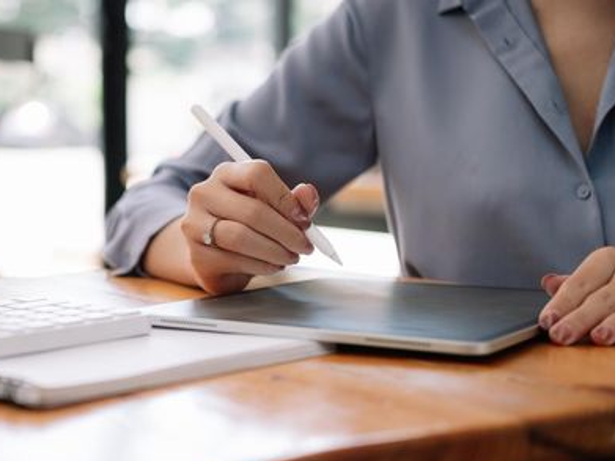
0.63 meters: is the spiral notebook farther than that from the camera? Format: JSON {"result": true}
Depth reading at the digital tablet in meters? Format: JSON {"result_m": 1.3}
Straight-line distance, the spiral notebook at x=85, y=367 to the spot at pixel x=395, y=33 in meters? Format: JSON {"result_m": 0.7}
